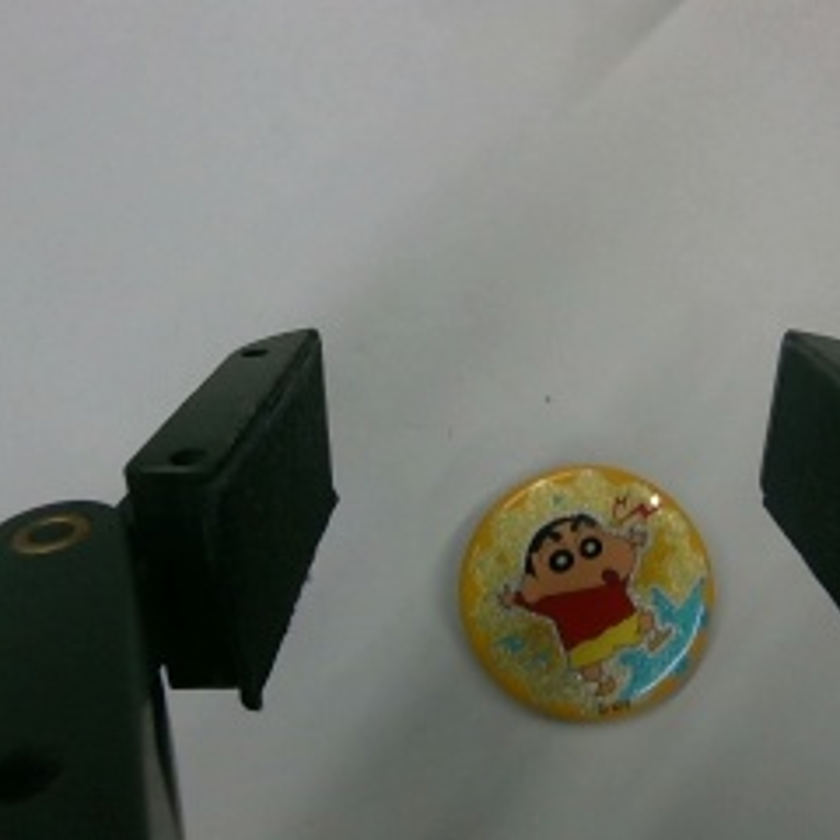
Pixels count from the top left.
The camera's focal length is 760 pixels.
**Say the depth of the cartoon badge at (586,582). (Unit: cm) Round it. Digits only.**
13

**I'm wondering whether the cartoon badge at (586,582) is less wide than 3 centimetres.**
no

